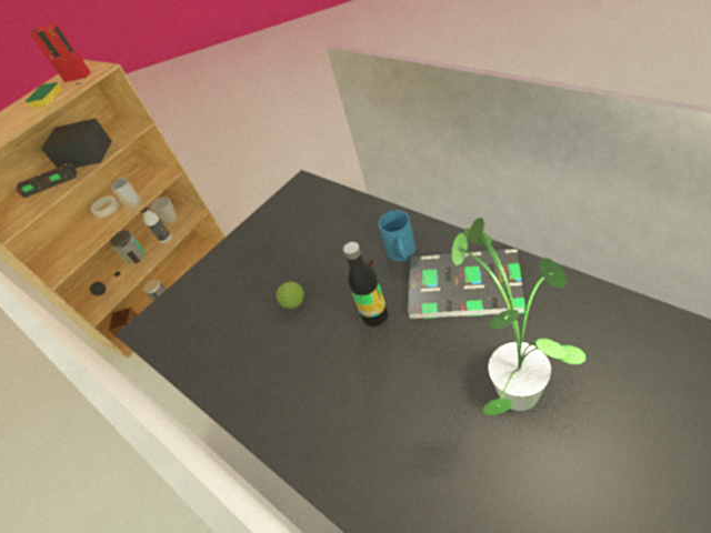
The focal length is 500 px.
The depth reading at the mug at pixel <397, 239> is 115.8 cm.
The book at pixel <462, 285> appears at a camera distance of 110.5 cm.
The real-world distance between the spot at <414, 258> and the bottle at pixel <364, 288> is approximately 22.8 cm.
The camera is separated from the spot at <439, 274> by 114.2 cm.
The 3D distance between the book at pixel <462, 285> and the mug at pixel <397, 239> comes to 18.6 cm.
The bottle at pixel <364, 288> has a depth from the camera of 101.3 cm.
